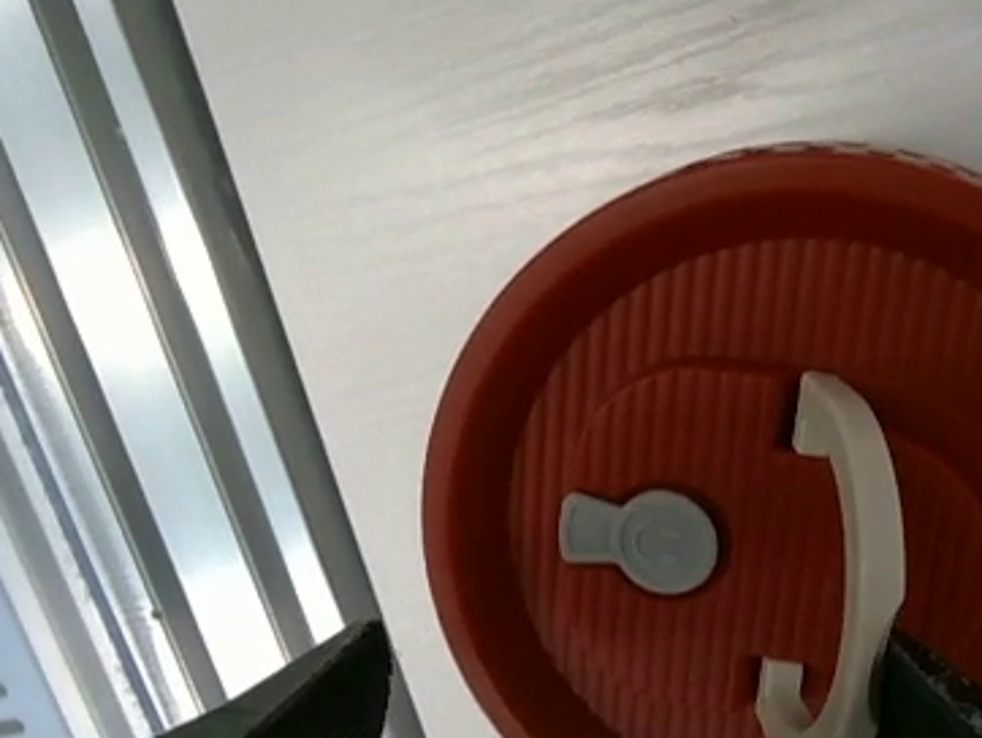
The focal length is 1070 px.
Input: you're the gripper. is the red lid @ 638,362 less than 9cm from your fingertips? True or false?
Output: True
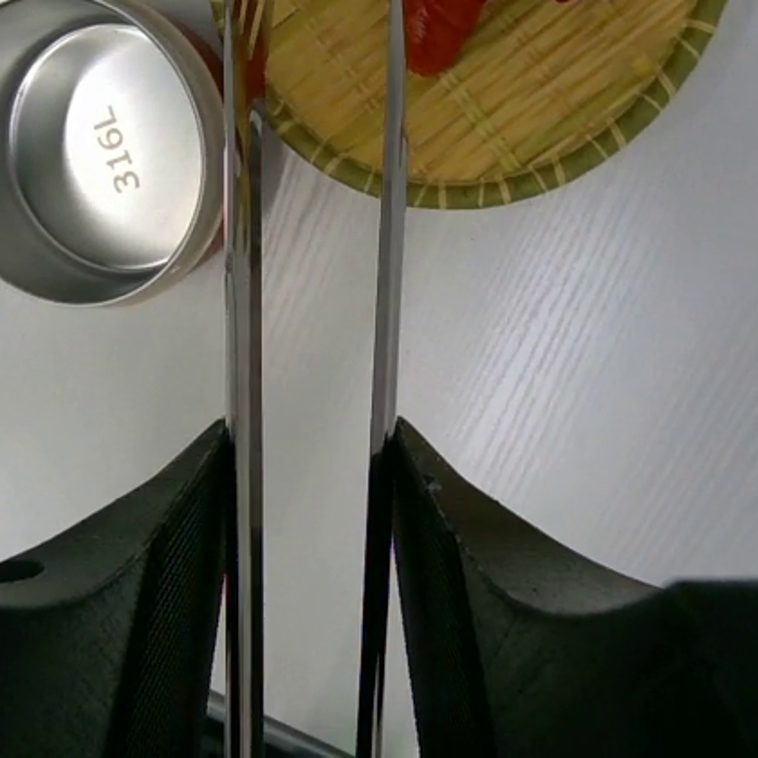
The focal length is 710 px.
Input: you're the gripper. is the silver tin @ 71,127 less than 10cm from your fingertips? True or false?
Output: False
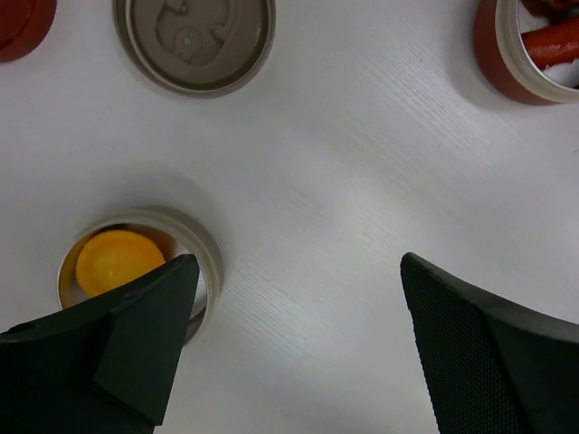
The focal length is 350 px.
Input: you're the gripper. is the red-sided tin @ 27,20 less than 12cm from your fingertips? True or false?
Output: False
